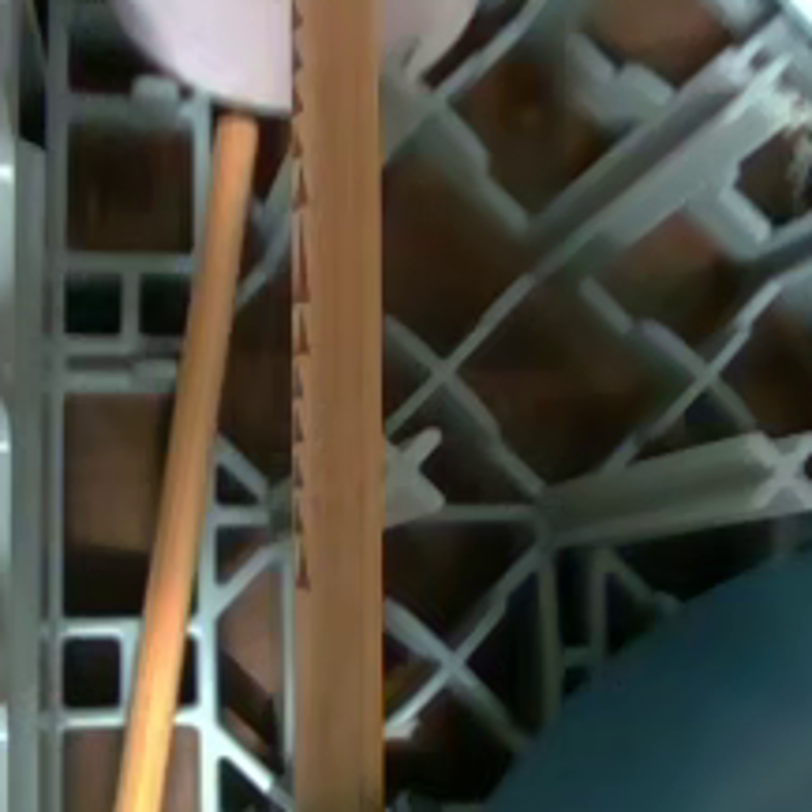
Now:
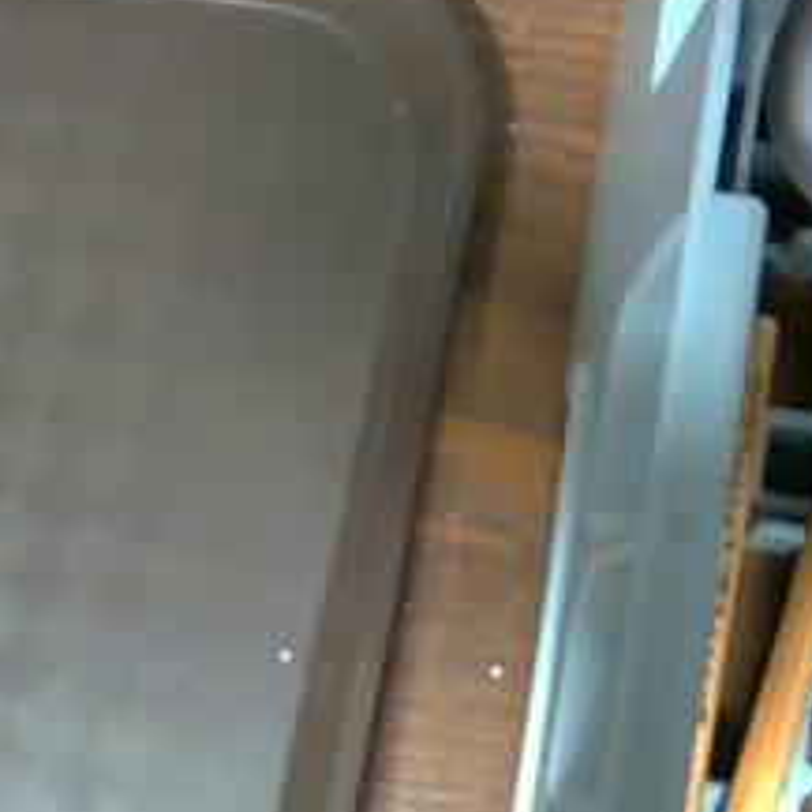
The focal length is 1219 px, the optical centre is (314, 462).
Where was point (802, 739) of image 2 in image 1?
[205, 560]
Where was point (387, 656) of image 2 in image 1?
out of view
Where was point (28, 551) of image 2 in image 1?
out of view
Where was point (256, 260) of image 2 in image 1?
out of view
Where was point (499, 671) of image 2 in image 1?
out of view
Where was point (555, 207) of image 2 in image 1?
out of view
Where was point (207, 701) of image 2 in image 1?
out of view
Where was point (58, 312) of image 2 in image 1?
out of view
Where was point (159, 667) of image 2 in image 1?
out of view
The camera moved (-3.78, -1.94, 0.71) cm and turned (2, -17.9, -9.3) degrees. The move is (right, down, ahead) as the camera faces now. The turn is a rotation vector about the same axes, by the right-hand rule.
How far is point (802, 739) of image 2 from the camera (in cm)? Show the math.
In image 1: (205, 560)
Lens distortion: small
Without the rotation = (205, 560) rotated by (-2, 17.9, 9.3) degrees = (571, 618)
Shift in x = 571 - 802 = -231 px
Pixels from centre = 571 - 314 = 257 px
Depth = (focal length · move right - pixels from centre · move ahead) / shift = (1219 · (-3.78) - 257 · 0.71) / (-231) = (-4607.82 - 182.47) / (-231) = -4790.29 / (-231) = 20.7 cm
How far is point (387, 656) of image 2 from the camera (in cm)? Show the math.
In image 1: out of view, so can't triangulate
Depth ≈ 23.3 cm
